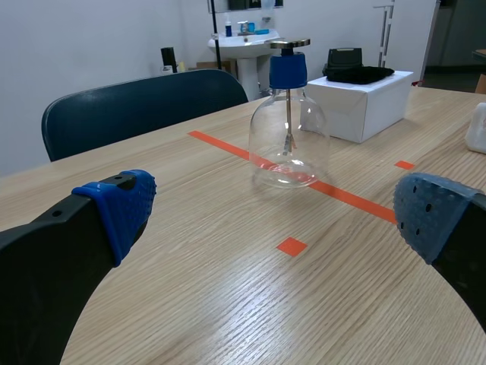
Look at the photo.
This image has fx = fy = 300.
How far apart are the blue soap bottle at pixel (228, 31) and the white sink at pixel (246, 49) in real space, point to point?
about 34.4cm

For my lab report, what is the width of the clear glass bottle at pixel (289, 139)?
about 9.0cm

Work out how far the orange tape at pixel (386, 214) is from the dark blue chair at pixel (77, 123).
about 54.8cm

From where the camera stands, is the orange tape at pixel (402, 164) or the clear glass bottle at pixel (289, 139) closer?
the clear glass bottle

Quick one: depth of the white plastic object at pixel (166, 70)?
about 184.4cm

